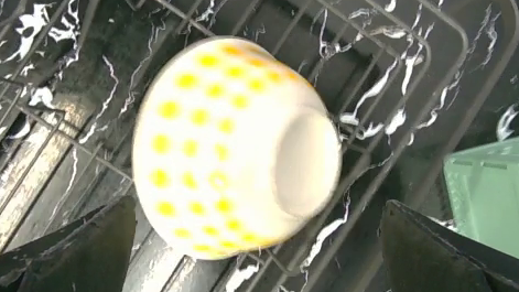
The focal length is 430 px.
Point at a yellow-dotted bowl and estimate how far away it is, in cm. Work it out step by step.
Position in the image: (236, 149)
Endpoints: (181, 53), (276, 242)
Span in pixels = √((276 - 181)² + (242 - 53)²) = 212 px
Physical span ≈ 10.4 cm
Depth = focal length · physical span / span in pixels = 430 · 10.4 / 212 = 21.1 cm
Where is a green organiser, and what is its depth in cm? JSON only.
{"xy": [488, 176], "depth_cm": 27.1}
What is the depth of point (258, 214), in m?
0.202
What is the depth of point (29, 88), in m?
0.300
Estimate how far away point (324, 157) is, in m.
0.221
